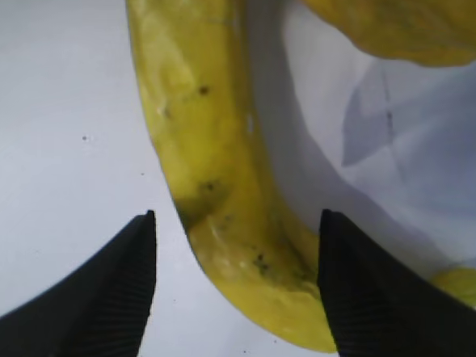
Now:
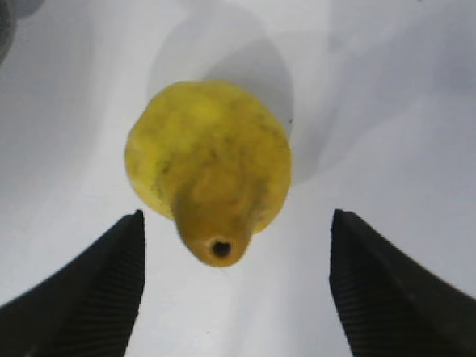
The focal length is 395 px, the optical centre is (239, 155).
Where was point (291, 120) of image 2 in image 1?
out of view
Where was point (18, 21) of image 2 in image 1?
out of view
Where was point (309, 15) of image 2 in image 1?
out of view
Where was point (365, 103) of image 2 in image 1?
out of view
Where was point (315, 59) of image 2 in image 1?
out of view
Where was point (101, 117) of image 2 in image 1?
out of view
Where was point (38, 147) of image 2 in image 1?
out of view
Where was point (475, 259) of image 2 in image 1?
out of view
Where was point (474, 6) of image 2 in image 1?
out of view
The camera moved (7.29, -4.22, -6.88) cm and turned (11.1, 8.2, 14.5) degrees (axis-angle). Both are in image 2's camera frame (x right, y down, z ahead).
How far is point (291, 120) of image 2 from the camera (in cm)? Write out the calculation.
In image 1: out of view, so can't triangulate
Depth by eye ~ 22.3 cm
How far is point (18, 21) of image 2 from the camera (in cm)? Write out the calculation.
In image 1: out of view, so can't triangulate
Depth by eye ~ 20.2 cm
